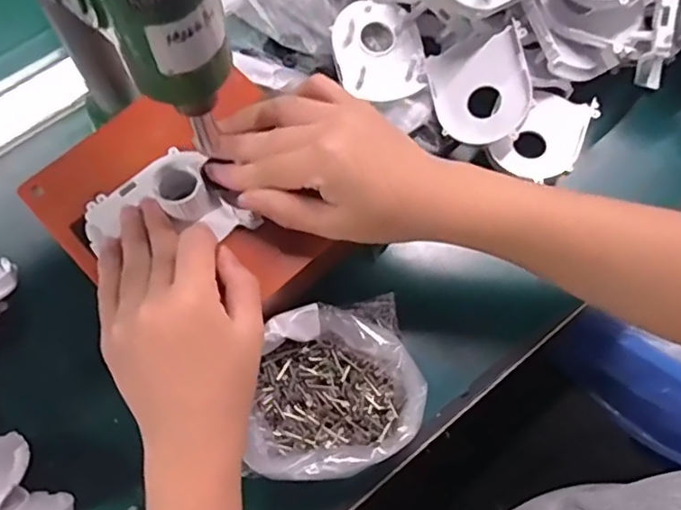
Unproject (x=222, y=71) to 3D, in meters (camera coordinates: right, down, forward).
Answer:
(-0.052, -0.080, 0.272)

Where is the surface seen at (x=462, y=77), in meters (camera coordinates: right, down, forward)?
(0.087, -0.125, 0.432)

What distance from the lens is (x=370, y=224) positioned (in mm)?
323

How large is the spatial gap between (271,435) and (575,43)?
1.128 feet

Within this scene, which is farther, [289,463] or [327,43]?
[327,43]

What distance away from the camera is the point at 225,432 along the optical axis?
0.928 ft

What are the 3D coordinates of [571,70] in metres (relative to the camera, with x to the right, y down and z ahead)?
(0.164, -0.129, 0.428)

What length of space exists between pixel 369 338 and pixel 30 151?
28.2cm

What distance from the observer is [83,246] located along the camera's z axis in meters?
0.340

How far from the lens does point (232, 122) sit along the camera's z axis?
353 mm

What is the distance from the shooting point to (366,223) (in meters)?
0.323

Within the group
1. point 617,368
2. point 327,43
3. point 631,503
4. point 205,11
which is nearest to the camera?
point 205,11

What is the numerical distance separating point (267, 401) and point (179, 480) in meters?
0.081

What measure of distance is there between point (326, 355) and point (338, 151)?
0.419ft

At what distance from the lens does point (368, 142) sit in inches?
12.63

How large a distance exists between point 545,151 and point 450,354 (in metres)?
0.158

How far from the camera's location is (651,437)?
23.59 inches

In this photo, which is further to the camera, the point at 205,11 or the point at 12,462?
the point at 12,462

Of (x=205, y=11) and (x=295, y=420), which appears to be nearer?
(x=205, y=11)

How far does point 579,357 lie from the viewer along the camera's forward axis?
0.621 metres

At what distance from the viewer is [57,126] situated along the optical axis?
1.465 ft

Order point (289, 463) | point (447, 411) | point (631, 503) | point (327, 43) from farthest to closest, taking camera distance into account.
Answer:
point (327, 43) → point (447, 411) → point (289, 463) → point (631, 503)

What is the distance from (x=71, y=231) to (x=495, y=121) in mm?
283
